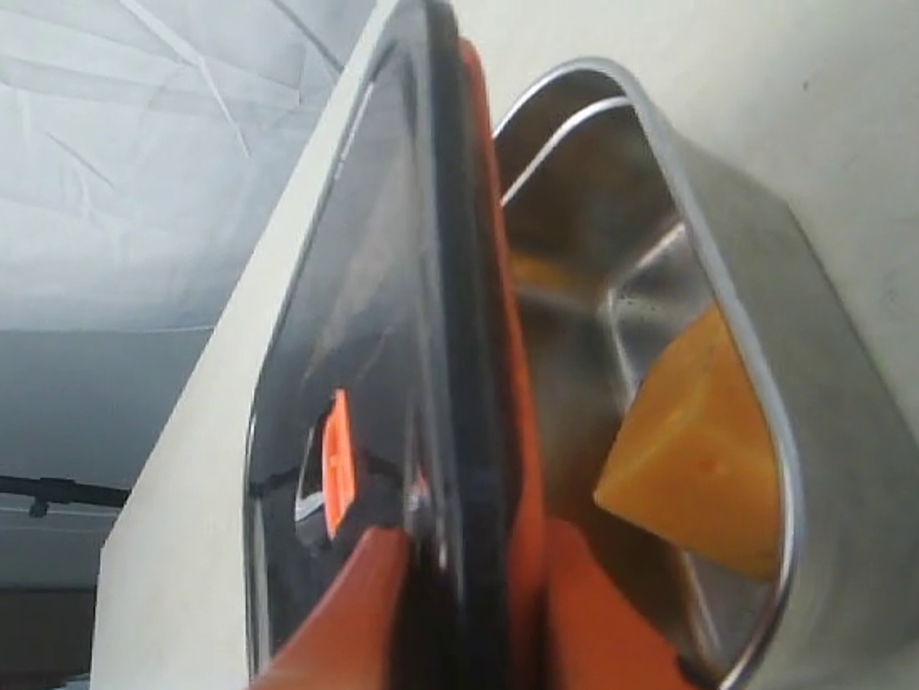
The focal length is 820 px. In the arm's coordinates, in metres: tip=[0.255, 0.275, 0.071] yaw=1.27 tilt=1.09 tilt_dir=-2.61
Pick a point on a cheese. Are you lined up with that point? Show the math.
Cheese: at (704, 443)
Where the gripper would land if lowered straight down: (842, 607)
Error right in the picture ≈ -0.009 m
Error up in the picture ≈ 0.032 m
Picture right, in the arm's axes = (cos(yaw), sin(yaw)) = (cos(1.27), sin(1.27)) = (0.296, 0.955)
Picture up, in the arm's axes = (-sin(yaw), cos(yaw)) = (-0.955, 0.296)
Move = error right * picture right + error up * picture up = -0.009 * (0.296, 0.955) + 0.032 * (-0.955, 0.296) = (-0.033, 0.001) m
New position = tip + move = (0.255, 0.275) + (-0.033, 0.001) = (0.222, 0.276) m
Distance to move = sqrt((-0.033)^2 + 0.001^2) = 0.033 m
Lined up (within 0.02 m)? 0.033 >= 0.02, so no
